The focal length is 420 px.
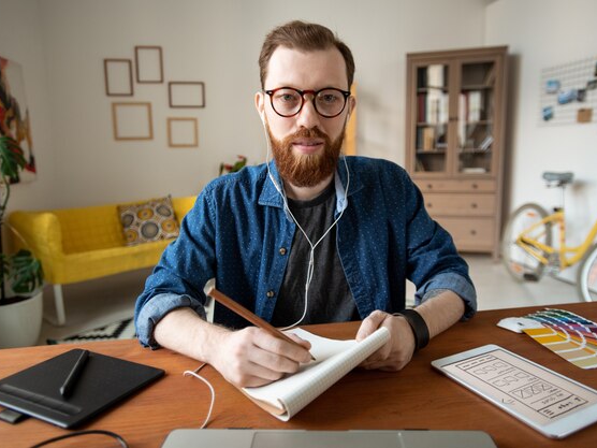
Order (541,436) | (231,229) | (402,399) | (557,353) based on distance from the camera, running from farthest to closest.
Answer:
(231,229)
(557,353)
(402,399)
(541,436)

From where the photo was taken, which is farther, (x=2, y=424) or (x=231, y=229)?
(x=231, y=229)

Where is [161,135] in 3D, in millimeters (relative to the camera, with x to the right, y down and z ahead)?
(-1448, -931, 4503)

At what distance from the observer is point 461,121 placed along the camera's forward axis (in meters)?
4.35

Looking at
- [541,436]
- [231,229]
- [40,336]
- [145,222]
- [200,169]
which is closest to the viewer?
[541,436]

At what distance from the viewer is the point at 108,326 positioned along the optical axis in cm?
295

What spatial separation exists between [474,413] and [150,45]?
4.63m

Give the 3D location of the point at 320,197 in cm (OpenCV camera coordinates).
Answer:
(6, -8, 122)

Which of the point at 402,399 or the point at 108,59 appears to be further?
the point at 108,59

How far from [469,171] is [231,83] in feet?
8.81

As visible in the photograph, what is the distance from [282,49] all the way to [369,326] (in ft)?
2.41

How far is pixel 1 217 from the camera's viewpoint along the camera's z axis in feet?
9.15

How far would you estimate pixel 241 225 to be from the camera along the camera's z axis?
117 cm

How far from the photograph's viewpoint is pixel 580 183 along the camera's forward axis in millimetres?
3389

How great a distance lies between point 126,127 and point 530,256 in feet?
13.5

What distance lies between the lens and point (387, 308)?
1.17 meters

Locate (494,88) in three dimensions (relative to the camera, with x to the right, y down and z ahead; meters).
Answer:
(1.94, -1.34, 4.19)

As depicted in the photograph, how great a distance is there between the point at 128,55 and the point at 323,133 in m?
3.97

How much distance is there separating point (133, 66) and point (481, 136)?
3.65m

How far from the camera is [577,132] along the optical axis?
11.2 ft

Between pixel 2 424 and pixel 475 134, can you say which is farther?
pixel 475 134

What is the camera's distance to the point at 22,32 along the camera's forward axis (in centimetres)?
375

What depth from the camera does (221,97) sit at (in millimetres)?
4591
